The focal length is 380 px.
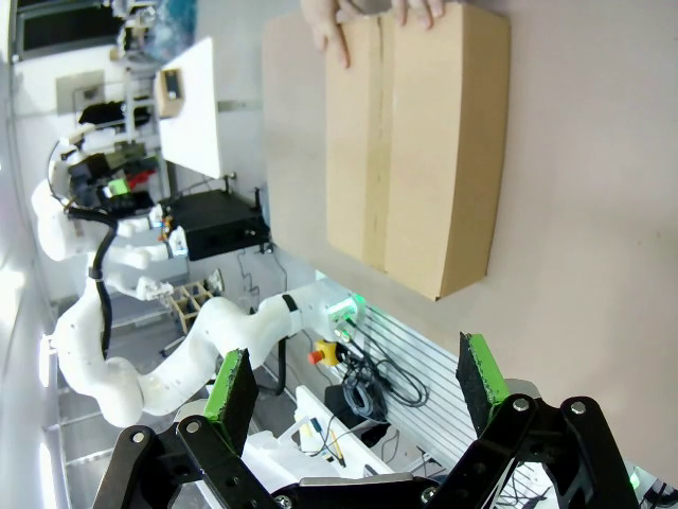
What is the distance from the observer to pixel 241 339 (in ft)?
2.763

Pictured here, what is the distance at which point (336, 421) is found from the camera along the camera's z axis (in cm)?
114.7

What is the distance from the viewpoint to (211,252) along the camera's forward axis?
9.263ft

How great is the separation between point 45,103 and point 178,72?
15.799ft

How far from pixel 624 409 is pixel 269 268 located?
314.2 cm

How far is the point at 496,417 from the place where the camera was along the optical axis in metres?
0.092

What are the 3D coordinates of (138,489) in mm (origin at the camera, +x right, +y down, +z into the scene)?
(-53, 59, 79)

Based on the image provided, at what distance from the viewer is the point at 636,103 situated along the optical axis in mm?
292

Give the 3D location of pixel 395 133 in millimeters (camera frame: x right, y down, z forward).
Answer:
(69, -160, 456)

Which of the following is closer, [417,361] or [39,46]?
[417,361]

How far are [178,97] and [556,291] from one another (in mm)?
1921

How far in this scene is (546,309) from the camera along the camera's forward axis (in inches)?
17.91

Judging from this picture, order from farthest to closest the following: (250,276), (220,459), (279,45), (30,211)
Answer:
1. (30,211)
2. (250,276)
3. (279,45)
4. (220,459)

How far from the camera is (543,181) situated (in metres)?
0.415

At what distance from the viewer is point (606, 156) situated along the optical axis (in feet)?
1.116

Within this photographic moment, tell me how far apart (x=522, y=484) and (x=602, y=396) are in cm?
46.1

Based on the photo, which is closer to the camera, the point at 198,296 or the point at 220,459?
the point at 220,459

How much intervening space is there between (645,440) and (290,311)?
0.806 meters

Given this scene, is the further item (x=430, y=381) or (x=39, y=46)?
(x=39, y=46)

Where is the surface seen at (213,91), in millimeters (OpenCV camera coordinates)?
(-529, -716, 1452)

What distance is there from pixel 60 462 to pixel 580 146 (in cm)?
452.5

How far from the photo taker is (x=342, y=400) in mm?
1478

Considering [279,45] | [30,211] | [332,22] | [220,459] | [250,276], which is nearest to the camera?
[220,459]
